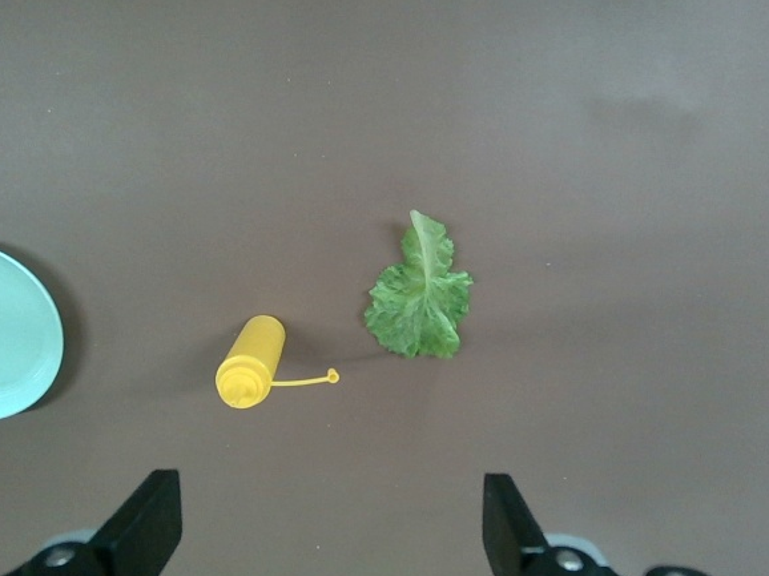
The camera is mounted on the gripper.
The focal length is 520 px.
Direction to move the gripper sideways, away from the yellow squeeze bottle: right.
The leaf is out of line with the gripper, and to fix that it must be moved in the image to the left.
